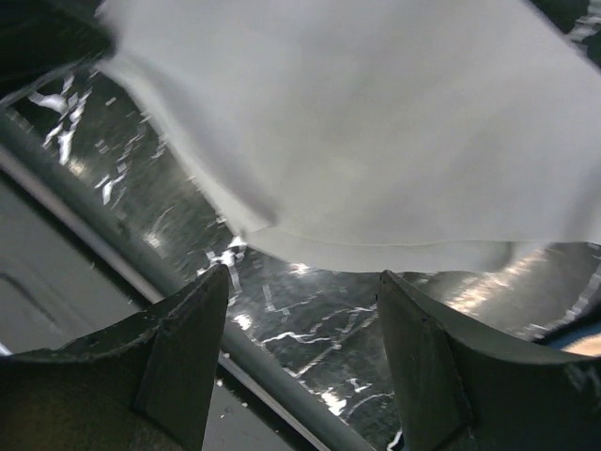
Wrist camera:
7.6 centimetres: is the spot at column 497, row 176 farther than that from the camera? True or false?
True.
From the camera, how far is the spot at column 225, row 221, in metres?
Approximately 0.205 metres.
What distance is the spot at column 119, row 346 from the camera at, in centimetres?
Approximately 7.3 centimetres.
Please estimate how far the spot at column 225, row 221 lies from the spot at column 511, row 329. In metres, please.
Approximately 0.161 metres.
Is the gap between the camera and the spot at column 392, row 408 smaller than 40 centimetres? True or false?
True.
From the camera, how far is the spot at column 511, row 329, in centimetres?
Approximately 18.6 centimetres.
